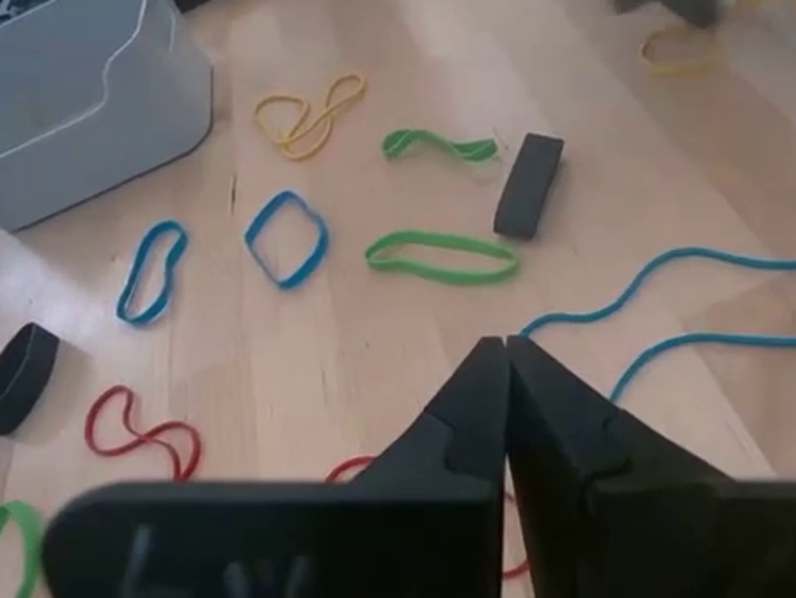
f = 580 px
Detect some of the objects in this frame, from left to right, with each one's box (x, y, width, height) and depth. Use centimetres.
yellow rubber band: [255, 73, 112, 88]; 38.5 cm
green rubber band: [365, 231, 154, 55]; 29.6 cm
green rubber band: [381, 130, 117, 31]; 34.2 cm
black rubber band: [493, 133, 71, 107]; 27.6 cm

